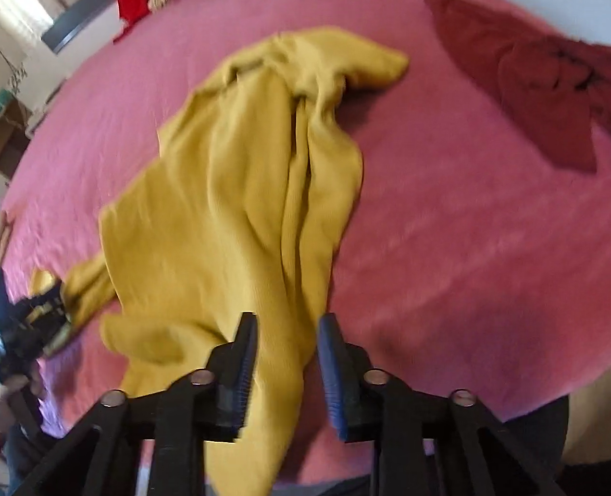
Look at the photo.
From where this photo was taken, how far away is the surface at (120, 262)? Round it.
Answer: Approx. 18 cm.
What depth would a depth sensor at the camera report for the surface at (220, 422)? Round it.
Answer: Approx. 6 cm.
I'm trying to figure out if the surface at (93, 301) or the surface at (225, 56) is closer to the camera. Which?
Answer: The surface at (93, 301).
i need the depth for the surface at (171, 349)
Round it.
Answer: Approx. 16 cm.
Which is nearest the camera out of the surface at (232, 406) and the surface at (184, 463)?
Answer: The surface at (184, 463).
